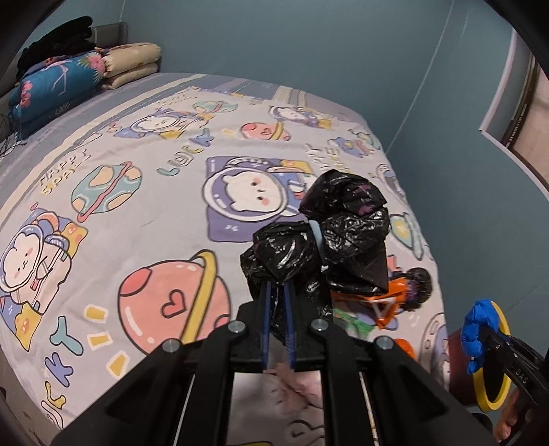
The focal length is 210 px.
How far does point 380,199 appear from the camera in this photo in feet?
0.393

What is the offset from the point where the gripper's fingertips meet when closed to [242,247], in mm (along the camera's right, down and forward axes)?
(-50, -13, 192)

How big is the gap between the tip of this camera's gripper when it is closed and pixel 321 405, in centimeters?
17.7

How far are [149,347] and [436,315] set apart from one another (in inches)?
19.39

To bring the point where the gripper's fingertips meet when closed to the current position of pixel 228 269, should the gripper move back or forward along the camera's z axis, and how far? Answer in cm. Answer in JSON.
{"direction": "forward", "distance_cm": 16.1}

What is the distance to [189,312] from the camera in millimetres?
235

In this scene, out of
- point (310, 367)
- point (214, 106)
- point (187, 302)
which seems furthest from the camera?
point (214, 106)

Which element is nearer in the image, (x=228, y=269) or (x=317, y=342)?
(x=317, y=342)

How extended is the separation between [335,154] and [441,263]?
0.674 meters

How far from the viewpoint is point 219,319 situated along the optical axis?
0.788ft

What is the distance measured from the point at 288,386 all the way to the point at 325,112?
1.161 meters

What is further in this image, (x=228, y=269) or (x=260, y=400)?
(x=228, y=269)

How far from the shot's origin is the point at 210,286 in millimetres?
267

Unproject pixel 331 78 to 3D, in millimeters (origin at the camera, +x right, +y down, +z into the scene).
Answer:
(411, -1125, 1185)

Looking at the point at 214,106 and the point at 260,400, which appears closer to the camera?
the point at 260,400

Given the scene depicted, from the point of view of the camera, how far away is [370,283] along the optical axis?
0.392ft

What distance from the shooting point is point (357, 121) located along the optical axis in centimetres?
105.3

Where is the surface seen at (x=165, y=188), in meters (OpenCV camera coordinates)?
(-0.212, -0.086, 0.365)

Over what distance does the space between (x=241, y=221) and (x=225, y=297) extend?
142 millimetres

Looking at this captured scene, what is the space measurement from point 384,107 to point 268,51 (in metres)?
0.961

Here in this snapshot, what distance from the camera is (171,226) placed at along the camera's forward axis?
0.314 meters

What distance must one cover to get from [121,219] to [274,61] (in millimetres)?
1530

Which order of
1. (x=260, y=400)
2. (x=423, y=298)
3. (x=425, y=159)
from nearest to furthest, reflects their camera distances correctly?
1. (x=260, y=400)
2. (x=423, y=298)
3. (x=425, y=159)

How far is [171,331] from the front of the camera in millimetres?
213

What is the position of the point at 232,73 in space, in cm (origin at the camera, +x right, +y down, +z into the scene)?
(-32.7, -124.1, 126.6)

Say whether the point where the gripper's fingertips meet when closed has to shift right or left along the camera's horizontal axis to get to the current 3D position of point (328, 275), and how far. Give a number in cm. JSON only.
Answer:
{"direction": "right", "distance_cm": 3.2}

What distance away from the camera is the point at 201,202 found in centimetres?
36.5
